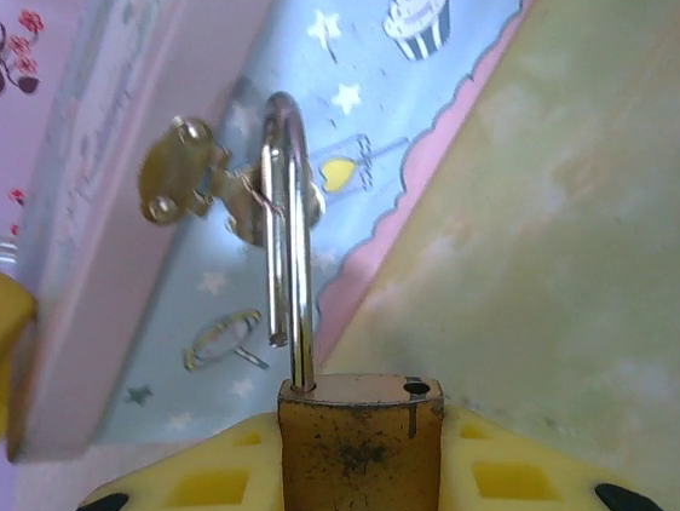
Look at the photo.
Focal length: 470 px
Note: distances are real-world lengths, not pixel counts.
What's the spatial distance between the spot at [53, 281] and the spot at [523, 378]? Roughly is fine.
roughly 116mm
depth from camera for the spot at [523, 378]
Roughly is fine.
roughly 97mm
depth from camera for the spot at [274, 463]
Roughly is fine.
roughly 72mm
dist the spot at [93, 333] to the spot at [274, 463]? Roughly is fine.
roughly 64mm
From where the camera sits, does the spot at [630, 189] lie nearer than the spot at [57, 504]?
yes
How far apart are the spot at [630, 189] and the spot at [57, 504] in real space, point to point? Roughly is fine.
roughly 420mm
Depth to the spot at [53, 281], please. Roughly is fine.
roughly 122mm
